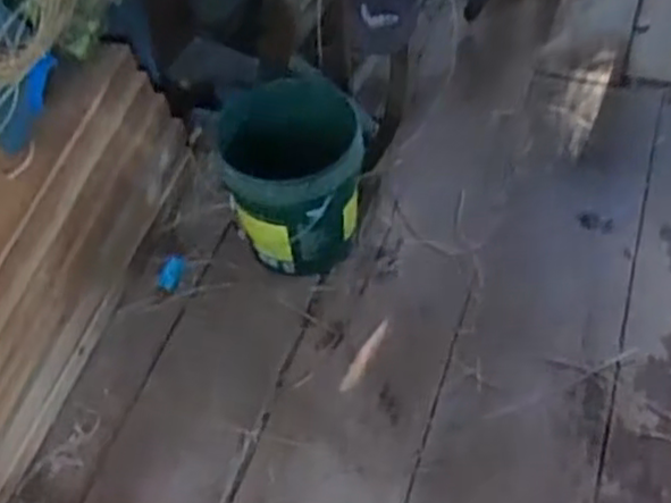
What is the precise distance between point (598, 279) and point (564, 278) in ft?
0.211

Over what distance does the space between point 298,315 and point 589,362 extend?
1.913ft

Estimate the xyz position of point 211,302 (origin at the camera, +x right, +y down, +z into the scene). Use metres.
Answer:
(-0.265, 0.111, 1.706)

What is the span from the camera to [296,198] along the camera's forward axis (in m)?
1.473

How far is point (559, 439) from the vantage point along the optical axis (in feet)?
4.696

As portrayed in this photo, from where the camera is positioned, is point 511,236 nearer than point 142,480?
No

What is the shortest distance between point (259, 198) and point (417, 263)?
1.180ft

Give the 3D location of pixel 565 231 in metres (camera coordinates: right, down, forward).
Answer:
(0.469, -0.039, 1.697)

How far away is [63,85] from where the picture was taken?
1.596 m

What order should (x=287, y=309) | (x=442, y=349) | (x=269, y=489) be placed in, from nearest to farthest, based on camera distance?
(x=269, y=489) → (x=442, y=349) → (x=287, y=309)

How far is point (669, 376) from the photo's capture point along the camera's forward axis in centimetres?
147.4

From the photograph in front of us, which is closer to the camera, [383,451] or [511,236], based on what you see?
[383,451]

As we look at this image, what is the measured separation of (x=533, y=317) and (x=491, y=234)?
0.194 metres

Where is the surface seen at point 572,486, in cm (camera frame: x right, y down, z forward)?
(39.3, 39.4, 136.7)

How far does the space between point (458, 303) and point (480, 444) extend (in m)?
0.285

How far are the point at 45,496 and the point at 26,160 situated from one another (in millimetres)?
649

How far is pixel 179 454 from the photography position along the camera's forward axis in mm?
1550

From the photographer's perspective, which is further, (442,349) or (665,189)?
(665,189)

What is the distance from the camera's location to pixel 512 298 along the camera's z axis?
5.246ft

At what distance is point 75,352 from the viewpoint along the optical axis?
156.1cm

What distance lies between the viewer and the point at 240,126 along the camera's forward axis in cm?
157.3

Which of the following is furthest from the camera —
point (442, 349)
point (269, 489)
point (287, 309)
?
point (287, 309)

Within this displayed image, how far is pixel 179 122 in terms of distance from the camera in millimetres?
1830
